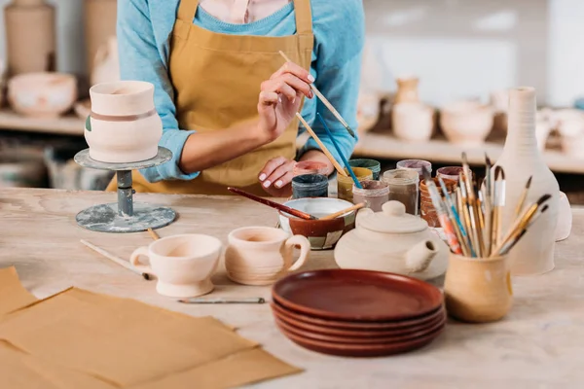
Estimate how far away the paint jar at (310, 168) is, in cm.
168.3
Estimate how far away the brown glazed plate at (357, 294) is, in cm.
133.4
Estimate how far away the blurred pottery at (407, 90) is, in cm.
281.4
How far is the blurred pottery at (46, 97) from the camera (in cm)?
302.1
